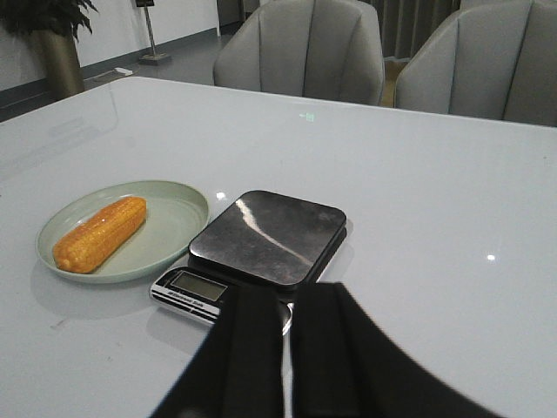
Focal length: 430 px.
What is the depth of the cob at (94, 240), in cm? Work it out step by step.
True size ≈ 12.4 cm
Edges: (58, 267), (146, 204)
Size in pixels = sqrt((146 - 58)^2 + (267 - 204)^2) = 108 px
Distance = focal length * true size / size in pixels = 430 * 12.4 / 108 = 49.4 cm
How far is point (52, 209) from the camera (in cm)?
59.8
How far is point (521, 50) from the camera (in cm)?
100.3
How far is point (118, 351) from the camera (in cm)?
38.4
